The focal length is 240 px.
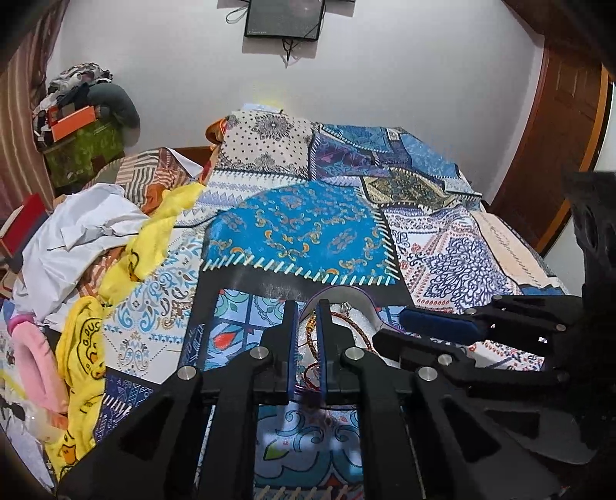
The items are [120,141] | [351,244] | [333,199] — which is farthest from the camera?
[120,141]

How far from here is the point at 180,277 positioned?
220mm

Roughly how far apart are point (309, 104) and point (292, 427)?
1.492m

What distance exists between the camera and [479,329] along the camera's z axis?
101 millimetres

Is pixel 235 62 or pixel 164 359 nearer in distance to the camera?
pixel 164 359

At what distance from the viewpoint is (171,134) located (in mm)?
1223

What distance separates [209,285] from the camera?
0.214m

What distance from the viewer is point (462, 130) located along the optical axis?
4.514ft

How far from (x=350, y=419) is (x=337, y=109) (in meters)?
1.512

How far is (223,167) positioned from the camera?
1.651 ft

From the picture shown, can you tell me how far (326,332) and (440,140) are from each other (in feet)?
6.132

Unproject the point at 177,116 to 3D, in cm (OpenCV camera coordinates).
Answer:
(-82.5, -82.4, 115.0)

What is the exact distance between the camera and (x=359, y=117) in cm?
132.6

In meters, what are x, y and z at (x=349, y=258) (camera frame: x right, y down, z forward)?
(0.046, 0.012, 0.271)

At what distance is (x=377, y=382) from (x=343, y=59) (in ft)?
4.981

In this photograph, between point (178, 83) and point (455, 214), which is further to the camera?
point (178, 83)

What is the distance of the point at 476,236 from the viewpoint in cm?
26.9

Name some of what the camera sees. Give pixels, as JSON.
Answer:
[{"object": "wooden door", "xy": [558, 153]}, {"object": "bracelet", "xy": [355, 327]}]
